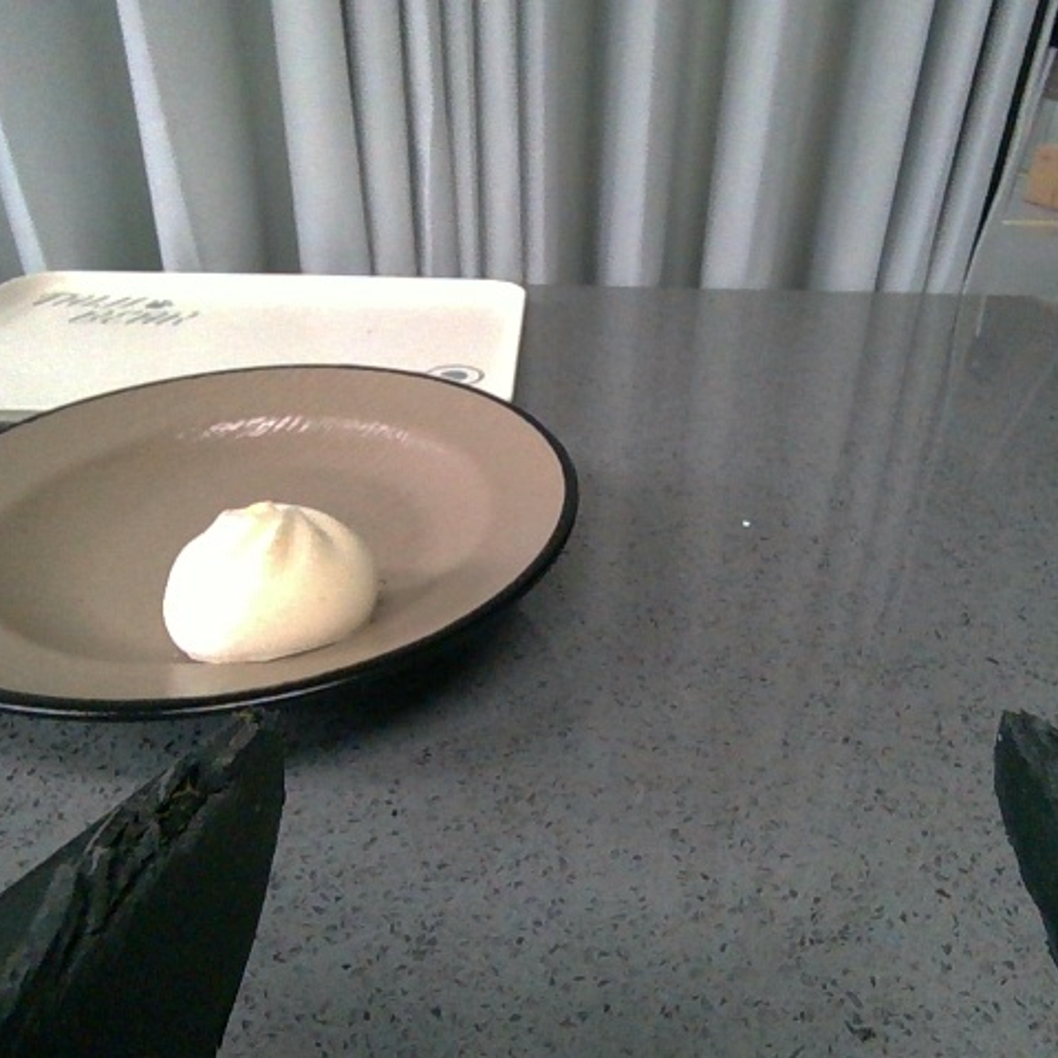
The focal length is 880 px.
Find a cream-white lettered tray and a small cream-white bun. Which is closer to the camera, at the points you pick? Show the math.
Cream-white lettered tray: at (51, 340), depth ≈ 57.8 cm
Small cream-white bun: at (276, 583), depth ≈ 22.5 cm
Comparison: 22.5 < 57.8
Closer: small cream-white bun
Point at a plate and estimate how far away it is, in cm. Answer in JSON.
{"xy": [7, 578], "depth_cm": 27.3}
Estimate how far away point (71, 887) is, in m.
0.07
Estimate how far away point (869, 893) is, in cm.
21.6
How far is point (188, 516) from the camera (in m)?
0.34
